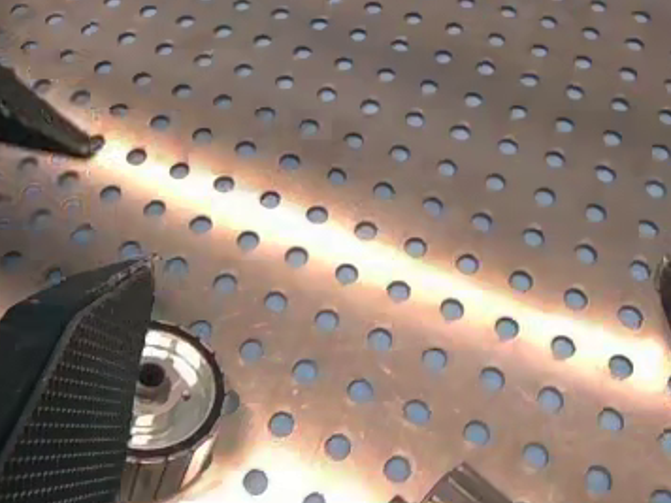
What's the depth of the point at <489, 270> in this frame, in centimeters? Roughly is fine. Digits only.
26
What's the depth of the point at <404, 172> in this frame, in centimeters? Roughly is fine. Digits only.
28
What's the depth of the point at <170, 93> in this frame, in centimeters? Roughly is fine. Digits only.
30
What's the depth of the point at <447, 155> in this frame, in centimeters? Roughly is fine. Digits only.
29
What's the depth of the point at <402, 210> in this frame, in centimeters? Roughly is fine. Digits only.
27
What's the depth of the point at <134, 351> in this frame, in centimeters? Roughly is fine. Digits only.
10
